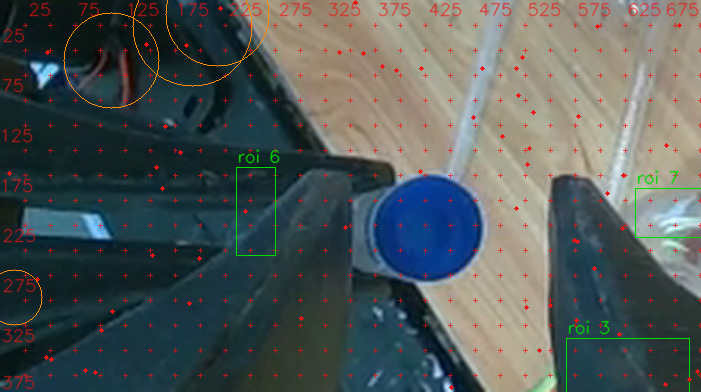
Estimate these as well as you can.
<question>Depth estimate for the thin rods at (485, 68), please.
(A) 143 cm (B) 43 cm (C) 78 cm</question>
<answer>B</answer>
